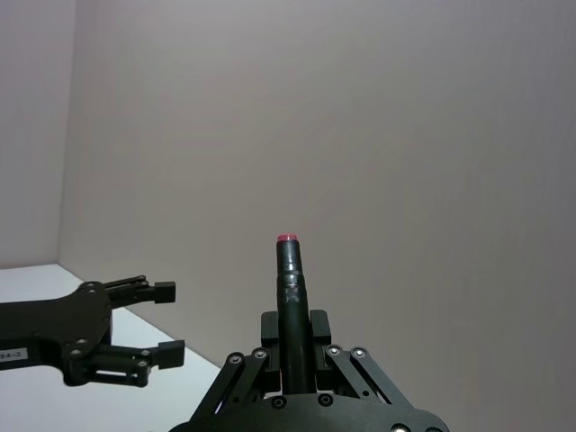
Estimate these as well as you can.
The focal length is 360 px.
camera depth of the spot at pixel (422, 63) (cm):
36
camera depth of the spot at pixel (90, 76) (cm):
72
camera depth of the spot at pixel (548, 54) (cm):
30
